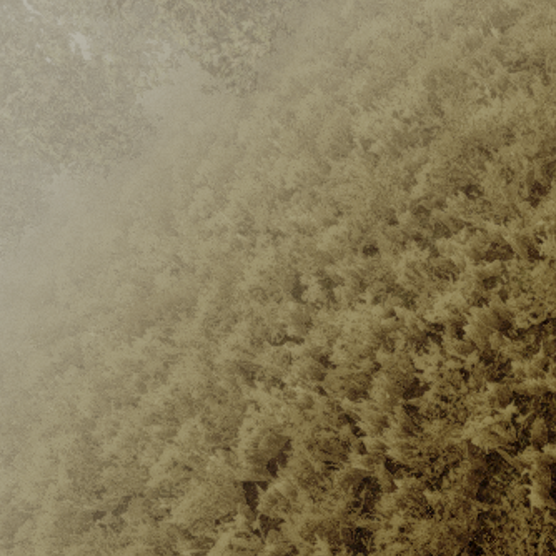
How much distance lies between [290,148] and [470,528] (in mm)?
5520

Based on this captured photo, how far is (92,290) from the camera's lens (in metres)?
10.7

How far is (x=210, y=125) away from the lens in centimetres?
1139

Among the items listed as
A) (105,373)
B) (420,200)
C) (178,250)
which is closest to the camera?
(420,200)

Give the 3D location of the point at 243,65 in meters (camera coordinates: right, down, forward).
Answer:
(-0.58, -4.00, 10.33)

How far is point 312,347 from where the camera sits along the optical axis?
5.52 metres

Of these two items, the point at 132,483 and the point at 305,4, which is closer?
the point at 132,483

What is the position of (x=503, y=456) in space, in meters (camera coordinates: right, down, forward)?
(1.52, 1.21, 3.39)

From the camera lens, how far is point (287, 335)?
6.14 meters

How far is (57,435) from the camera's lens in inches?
321

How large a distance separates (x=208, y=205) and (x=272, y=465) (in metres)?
5.43

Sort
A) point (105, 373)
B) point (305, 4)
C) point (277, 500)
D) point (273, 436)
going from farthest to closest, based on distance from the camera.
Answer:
point (305, 4) > point (105, 373) > point (273, 436) > point (277, 500)

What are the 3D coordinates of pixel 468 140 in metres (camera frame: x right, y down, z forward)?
(1.90, -1.36, 5.09)

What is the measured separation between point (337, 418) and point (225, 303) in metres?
2.71

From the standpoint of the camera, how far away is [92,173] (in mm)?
16024

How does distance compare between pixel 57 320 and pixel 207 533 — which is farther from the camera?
pixel 57 320

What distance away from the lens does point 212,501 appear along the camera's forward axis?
5045 mm

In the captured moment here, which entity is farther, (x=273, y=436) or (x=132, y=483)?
(x=132, y=483)

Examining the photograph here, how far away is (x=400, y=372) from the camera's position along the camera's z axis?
4528 mm

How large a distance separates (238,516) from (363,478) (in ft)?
3.67

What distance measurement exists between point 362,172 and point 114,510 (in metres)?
5.17

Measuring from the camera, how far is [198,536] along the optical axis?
5142 millimetres
